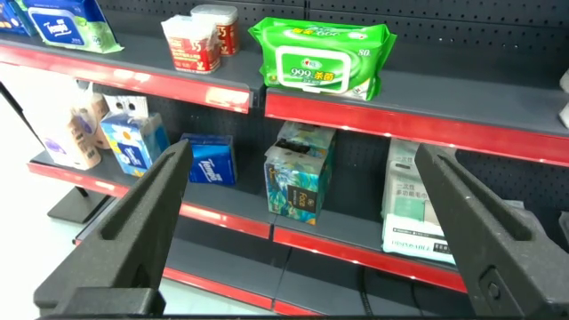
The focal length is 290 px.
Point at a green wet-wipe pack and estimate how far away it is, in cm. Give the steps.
Location: (321, 58)
Opposite edges: (263, 55), (384, 63)
Span in the image = √((384 - 263)² + (63 - 55)²) = 121 px
Physical span ≈ 18.2 cm
Distance from the camera = focal length · physical span / span in the image = 290 · 18.2 / 121 = 43.6 cm
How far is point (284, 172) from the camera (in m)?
0.650
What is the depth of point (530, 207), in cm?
80.8
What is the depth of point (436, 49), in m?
0.619
